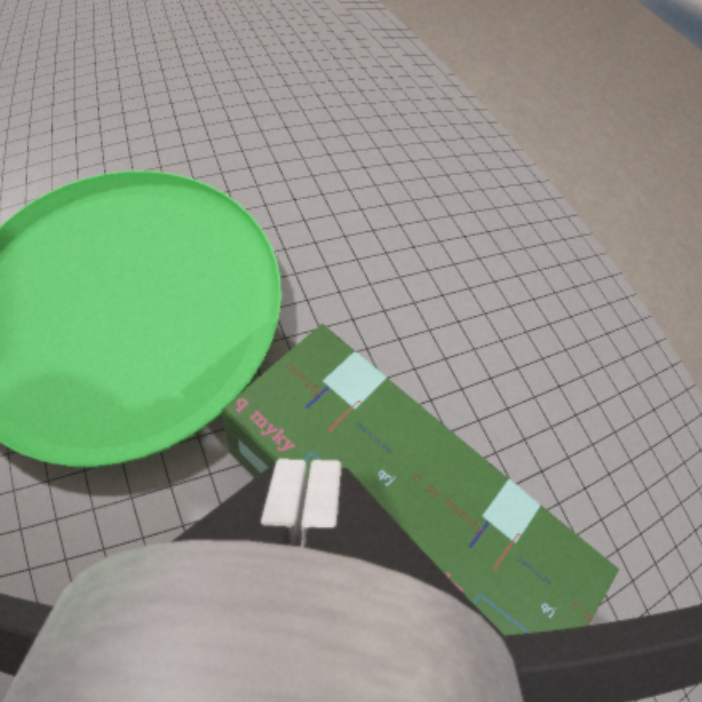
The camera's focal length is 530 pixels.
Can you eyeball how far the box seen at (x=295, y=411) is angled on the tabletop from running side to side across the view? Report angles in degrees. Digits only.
41
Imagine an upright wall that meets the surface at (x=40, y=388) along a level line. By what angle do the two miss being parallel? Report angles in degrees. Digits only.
90
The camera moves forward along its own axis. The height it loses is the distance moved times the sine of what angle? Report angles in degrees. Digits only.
58
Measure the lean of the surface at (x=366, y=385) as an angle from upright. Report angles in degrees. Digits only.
90
